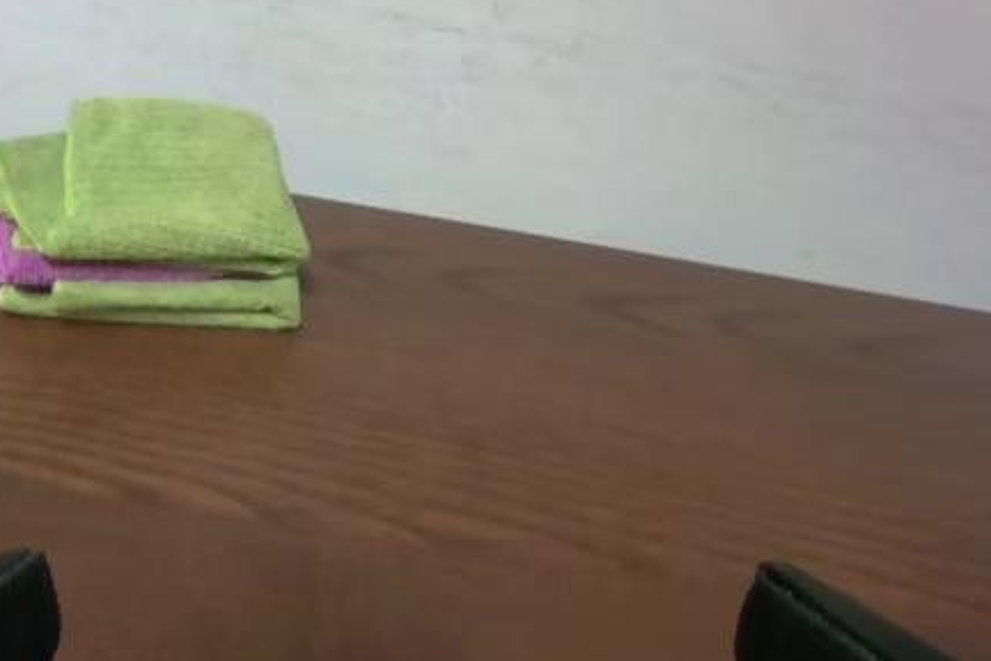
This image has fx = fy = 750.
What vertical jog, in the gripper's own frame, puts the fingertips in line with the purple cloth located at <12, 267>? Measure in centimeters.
6.8 down

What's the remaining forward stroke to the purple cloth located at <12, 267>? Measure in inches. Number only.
11.4

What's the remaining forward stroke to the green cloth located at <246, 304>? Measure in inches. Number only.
12.6

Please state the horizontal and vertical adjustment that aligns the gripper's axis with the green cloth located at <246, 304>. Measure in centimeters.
8.4 to the left and 10.3 down

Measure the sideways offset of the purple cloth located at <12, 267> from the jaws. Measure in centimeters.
19.8 to the left

